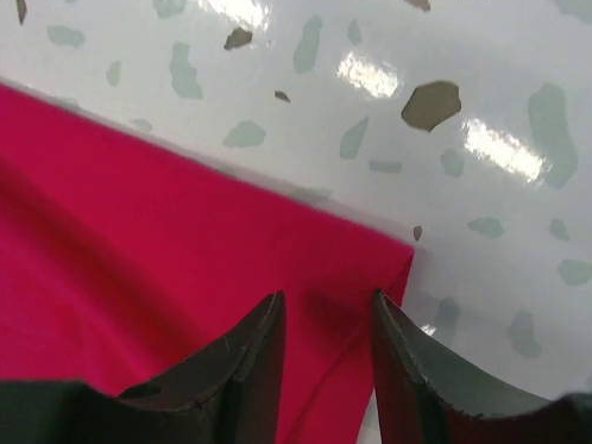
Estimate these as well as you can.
* **range to the point at (177, 49):** 6.5 inches
* **the point at (256, 301) depth:** 6.9 inches
* **depth reading for the point at (39, 246):** 7.3 inches
* **the point at (472, 60) depth value:** 5.6 inches
* **Euclidean distance the point at (39, 246) to the point at (177, 49):** 3.6 inches
